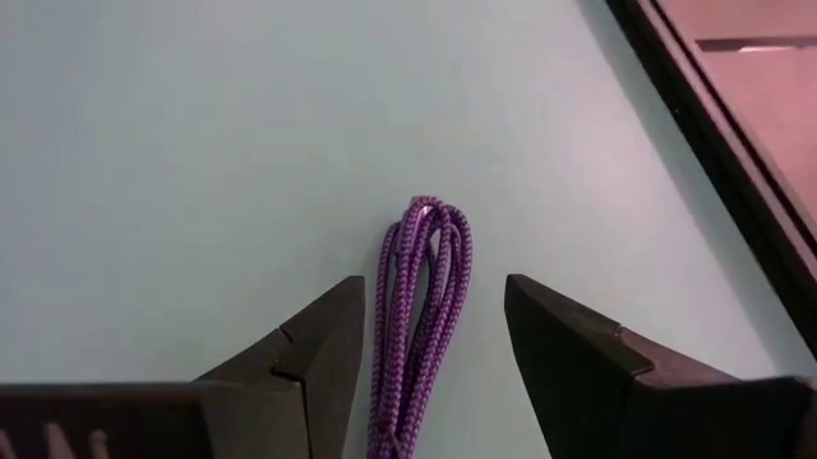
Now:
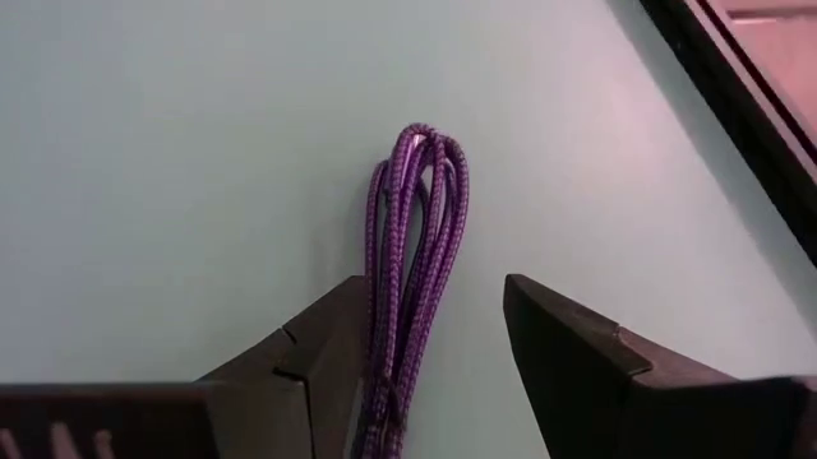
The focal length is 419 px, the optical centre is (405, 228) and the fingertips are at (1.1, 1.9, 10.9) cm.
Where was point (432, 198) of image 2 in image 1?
[438, 259]
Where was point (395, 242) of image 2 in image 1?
[403, 301]
